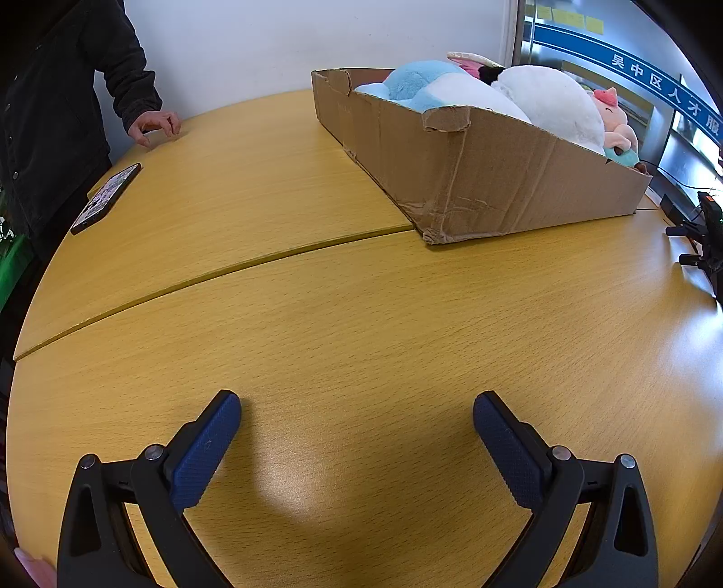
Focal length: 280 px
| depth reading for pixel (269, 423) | 107 millimeters. |
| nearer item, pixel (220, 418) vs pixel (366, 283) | Pixel (220, 418). |
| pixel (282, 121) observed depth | 367 millimeters. |
